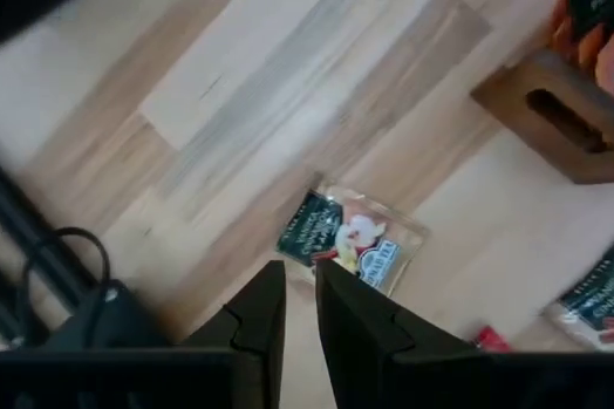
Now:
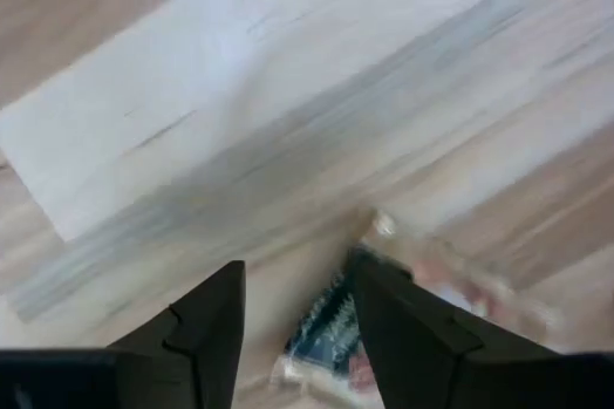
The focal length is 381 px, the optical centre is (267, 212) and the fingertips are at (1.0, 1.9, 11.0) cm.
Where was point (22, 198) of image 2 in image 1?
[155, 136]
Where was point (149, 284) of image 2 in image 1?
[220, 160]
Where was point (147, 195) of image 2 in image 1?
[212, 116]
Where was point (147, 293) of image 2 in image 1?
[220, 166]
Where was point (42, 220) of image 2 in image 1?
[166, 144]
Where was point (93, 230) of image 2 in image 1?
[189, 141]
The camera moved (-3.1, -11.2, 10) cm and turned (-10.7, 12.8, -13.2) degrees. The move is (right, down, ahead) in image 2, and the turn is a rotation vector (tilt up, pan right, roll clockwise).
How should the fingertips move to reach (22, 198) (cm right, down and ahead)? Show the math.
In image 1: (155, 136)
Lens distortion: small
Corrected for the turn = (155, 136) rotated by (10.7, -12.8, 13.2) degrees = (77, 8)
Disparity in y = 8 − 198 = -190 px
Pixels from centre = 8 − 212 = -204 px
Depth = (focal length × move down − pixels from centre × move ahead) / disparity = (381 × (-11.2) − (-204) × 10) / (-190) = (-4267.2 − (-2040)) / (-190) = -2227.2 / (-190) = 11.7 cm
Right of the camera = (x − centre x) × depth / focal length = (22 − 267) × 11.7 / 381 = -7.5 cm
Down from the camera = (y − centre y) × depth / focal length = (198 − 212) × 11.7 / 381 = -0.4 cm
From the fingertips = (right, down, depth) − fingertips = (-7.5, -0.4, 11.7) − (1.0, 1.9, 11.0) = (-8.5, -2.3, 0.7) cm
Between the fingers? no
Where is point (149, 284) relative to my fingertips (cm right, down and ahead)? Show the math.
In image 1: (220, 160)
Lens distortion: small
Corrected for the turn = (220, 160) rotated by (10.7, -12.8, 13.2) degrees = (149, 59)
Disparity in y = 59 − 284 = -225 px
Pixels from centre = 59 − 212 = -153 px
Depth = (focal length × move down − pixels from centre × move ahead) / disparity = (381 × (-11.2) − (-153) × 10) / (-225) = (-4267.2 − (-1530)) / (-225) = -2737.2 / (-225) = 12.2 cm
Right of the camera = (x − centre x) × depth / focal length = (149 − 267) × 12.2 / 381 = -3.8 cm
Down from the camera = (y − centre y) × depth / focal length = (284 − 212) × 12.2 / 381 = 2.3 cm
From the fingertips = (right, down, depth) − fingertips = (-3.8, 2.3, 12.2) − (1.0, 1.9, 11.0) = (-4.8, 0.4, 1.2) cm
Between the fingers? maybe
